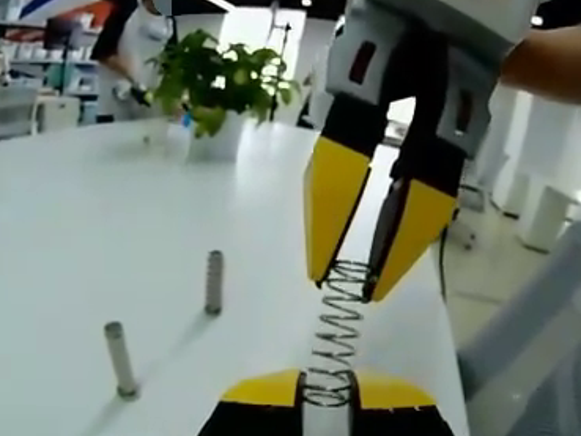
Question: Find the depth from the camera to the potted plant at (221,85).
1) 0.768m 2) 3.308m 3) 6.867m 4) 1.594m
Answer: 1) 0.768m

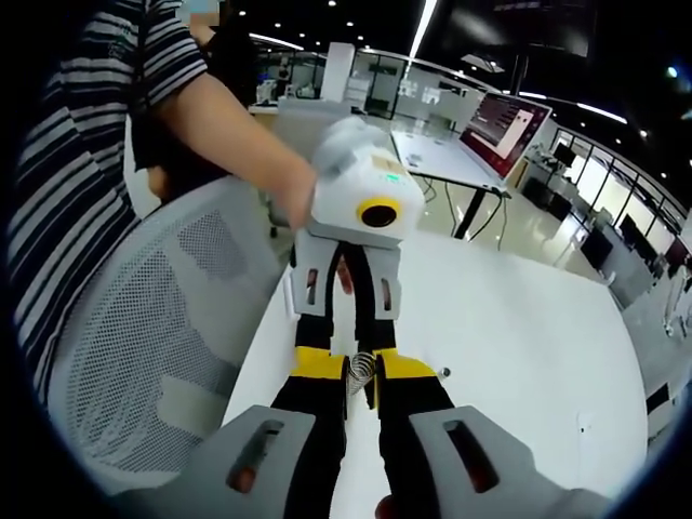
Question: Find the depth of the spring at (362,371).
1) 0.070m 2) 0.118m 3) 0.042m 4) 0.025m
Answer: 2) 0.118m

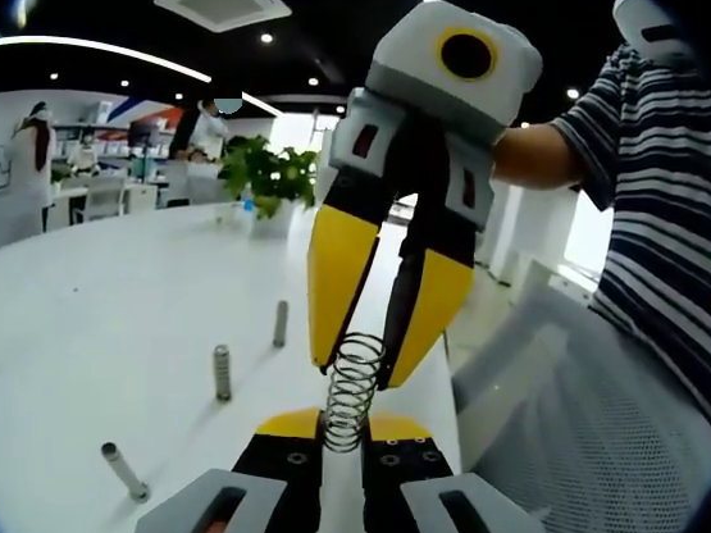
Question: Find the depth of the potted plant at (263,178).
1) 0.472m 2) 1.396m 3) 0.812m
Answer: 3) 0.812m

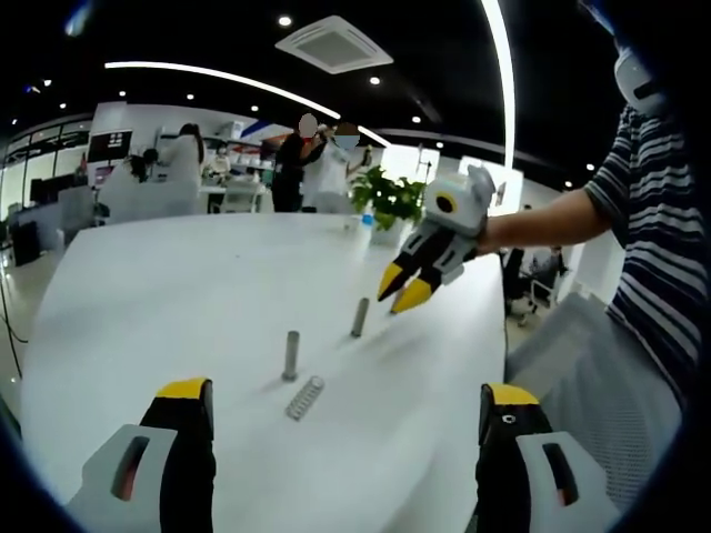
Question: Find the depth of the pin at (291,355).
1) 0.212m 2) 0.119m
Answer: 1) 0.212m

